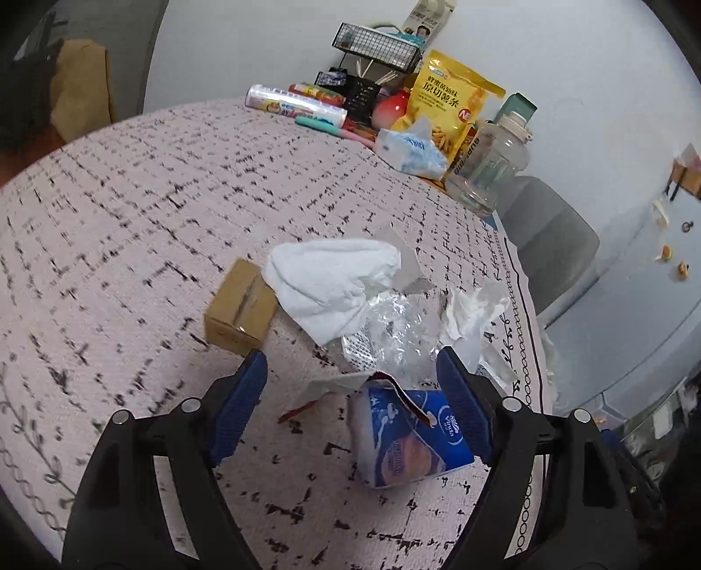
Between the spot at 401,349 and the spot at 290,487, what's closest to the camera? In the comparison between the spot at 401,349 and the spot at 290,487, the closer to the camera is the spot at 290,487.
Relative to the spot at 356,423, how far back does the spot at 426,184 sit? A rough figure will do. The range offset of the spot at 426,184 beyond the spot at 356,423 is 0.34 m.
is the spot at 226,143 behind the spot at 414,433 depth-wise Yes.
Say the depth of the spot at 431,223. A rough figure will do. The camera is separated from the spot at 431,223 by 0.36 m.
